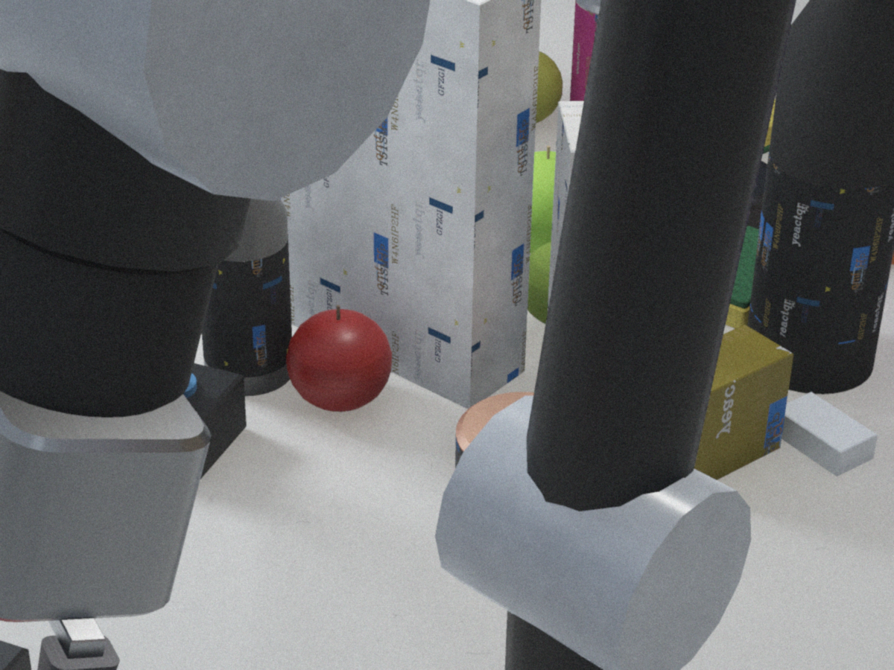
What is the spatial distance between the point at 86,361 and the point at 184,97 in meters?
0.088

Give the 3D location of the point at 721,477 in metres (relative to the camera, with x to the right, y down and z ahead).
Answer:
(0.171, 0.089, 1.122)

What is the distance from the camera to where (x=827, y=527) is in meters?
1.083

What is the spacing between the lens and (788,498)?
3.631ft

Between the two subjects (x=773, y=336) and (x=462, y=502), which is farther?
(x=773, y=336)

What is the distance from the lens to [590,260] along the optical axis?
0.703 metres

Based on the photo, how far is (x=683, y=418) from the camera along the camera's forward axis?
730 millimetres

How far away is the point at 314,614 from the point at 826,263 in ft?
1.310

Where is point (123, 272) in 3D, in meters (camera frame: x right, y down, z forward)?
(-0.081, -0.016, 0.452)

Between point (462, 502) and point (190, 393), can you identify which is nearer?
point (462, 502)

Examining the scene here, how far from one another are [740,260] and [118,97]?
0.936 metres

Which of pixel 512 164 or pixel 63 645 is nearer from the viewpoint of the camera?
pixel 63 645

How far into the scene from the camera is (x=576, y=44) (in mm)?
1506

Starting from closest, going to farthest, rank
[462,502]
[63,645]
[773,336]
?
[63,645] < [462,502] < [773,336]

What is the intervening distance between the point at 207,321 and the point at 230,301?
30mm

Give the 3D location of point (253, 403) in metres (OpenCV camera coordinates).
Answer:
(-0.127, 0.045, 1.184)

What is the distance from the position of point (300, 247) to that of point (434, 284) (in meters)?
0.120

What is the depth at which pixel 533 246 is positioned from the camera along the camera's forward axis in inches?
52.08

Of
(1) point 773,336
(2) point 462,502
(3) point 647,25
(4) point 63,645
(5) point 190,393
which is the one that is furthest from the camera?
(1) point 773,336

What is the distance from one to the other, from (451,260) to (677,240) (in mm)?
452

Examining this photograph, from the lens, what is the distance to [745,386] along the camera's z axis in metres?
1.093

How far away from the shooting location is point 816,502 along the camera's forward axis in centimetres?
110.4

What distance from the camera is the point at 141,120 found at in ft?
1.338
